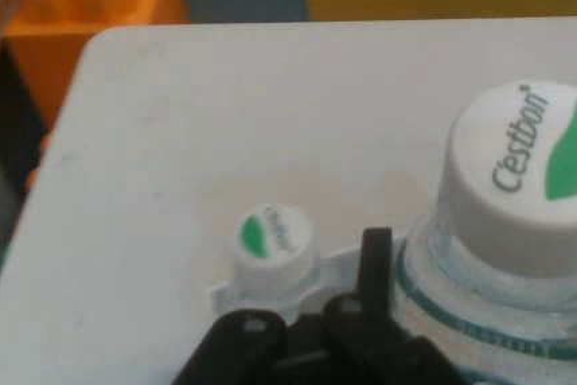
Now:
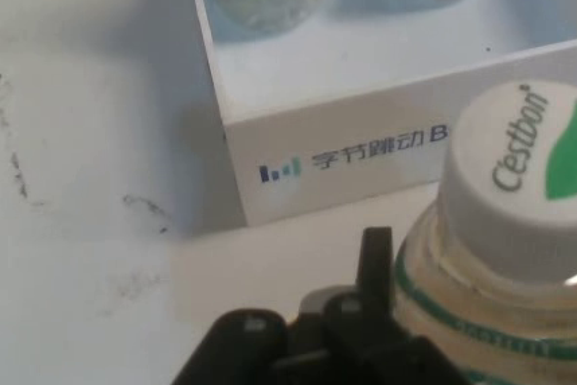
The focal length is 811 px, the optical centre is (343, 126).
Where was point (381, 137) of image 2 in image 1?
out of view
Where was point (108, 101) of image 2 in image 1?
out of view
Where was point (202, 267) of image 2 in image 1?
out of view
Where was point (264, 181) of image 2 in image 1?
out of view
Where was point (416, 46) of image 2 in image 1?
out of view
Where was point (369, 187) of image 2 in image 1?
out of view
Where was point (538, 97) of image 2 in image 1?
moved
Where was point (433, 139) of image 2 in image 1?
out of view
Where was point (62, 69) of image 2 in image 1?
out of view
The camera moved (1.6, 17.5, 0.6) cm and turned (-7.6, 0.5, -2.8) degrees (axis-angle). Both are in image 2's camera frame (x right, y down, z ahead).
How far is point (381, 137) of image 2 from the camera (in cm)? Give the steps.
In image 1: out of view, so can't triangulate
Depth ~ 34.0 cm
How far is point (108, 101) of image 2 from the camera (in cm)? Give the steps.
In image 1: out of view, so can't triangulate
Depth ~ 41.3 cm
